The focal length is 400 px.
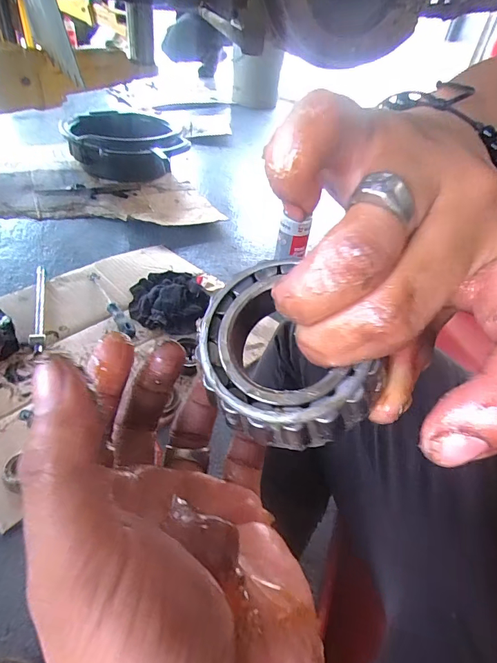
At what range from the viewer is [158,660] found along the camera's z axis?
0.096 m

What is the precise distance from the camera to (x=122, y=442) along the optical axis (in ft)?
0.588

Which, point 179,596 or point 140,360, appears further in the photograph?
point 140,360

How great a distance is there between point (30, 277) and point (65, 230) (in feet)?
0.769

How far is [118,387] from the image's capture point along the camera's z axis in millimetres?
169

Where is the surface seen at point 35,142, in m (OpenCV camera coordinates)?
(-0.821, -0.728, 1.542)

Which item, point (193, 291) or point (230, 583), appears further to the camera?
point (193, 291)

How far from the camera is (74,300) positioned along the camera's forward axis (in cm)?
82.3

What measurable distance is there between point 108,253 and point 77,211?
236mm

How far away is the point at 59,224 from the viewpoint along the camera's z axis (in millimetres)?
1076

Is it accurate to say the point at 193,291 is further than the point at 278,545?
Yes

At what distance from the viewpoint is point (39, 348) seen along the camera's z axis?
0.711 m

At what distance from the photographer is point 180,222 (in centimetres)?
109.1

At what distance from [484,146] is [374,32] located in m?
0.684

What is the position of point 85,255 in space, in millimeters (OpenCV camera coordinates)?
(-402, -189, 989)

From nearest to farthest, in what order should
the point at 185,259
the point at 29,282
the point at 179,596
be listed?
the point at 179,596 < the point at 29,282 < the point at 185,259

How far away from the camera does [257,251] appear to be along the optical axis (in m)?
1.083

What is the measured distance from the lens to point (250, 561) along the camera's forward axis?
0.463ft

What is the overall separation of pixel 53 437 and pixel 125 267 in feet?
2.835

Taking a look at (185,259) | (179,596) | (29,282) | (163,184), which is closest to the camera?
(179,596)

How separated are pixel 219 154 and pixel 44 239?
2.966 ft

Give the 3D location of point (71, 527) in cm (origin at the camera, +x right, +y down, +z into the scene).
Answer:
(-4.4, 4.9, 10.0)

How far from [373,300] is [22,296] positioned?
844mm
